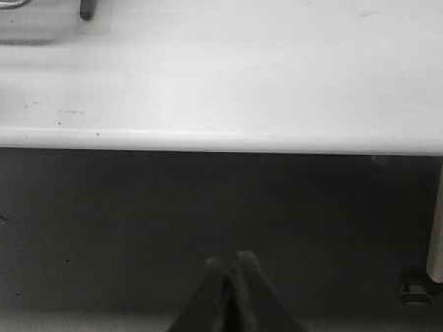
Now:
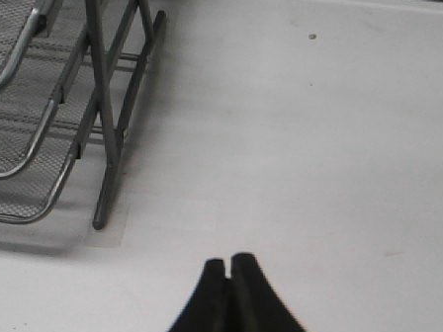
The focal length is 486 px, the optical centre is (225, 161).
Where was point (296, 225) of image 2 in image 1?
[274, 0]
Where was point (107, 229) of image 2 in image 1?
[94, 19]
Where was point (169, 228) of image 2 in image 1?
[154, 14]
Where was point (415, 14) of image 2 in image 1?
out of view
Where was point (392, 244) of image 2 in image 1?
[365, 6]
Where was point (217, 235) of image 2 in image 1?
[199, 15]
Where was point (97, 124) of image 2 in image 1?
out of view
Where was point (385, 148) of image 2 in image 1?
out of view
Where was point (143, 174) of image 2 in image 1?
out of view
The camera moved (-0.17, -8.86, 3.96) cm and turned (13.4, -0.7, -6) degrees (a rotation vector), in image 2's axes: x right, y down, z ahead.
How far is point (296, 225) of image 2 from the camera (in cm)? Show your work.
Same point in image 1: (274, 0)
Lens distortion: small
Corrected for the turn = (274, 0) rotated by (-13.4, 0.7, 6) degrees = (288, 125)
Parallax in y = 125 - 225 = -100 px
Pixels from centre = 125 - 161 = -36 px
Depth = (focal length * move down - pixels from centre * move ahead) / parallax = (486 * (-8.86) - (-36) * 3.96) / (-100) = (-4305.96 - (-142.56)) / (-100) = -4163.4 / (-100) = 41.6 cm
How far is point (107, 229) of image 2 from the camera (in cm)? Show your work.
Same point in image 1: (94, 19)
Lens distortion: small
Corrected for the turn = (94, 19) rotated by (-13.4, 0.7, 6) degrees = (115, 125)
Parallax in y = 125 - 229 = -104 px
Pixels from centre = 125 - 161 = -36 px
Depth = (focal length * move down - pixels from centre * move ahead) / parallax = (486 * (-8.86) - (-36) * 3.96) / (-104) = (-4305.96 - (-142.56)) / (-104) = -4163.4 / (-104) = 40.0 cm
